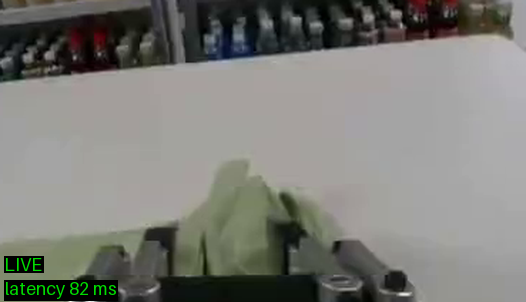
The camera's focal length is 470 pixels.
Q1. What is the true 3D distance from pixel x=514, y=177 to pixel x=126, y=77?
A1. Roughly 439 mm in a straight line.

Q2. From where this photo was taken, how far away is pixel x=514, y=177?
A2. The camera is 377 mm from pixel x=514, y=177.

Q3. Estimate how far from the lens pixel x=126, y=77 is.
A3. About 592 mm from the camera.

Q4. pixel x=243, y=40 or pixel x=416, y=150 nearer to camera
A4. Pixel x=416, y=150 sits closer.

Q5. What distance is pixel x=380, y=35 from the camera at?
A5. About 1343 mm.

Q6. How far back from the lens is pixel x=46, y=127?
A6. 495 mm or so.

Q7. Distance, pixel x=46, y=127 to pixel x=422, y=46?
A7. 459 mm

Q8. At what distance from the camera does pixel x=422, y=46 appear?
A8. Approximately 603 mm.

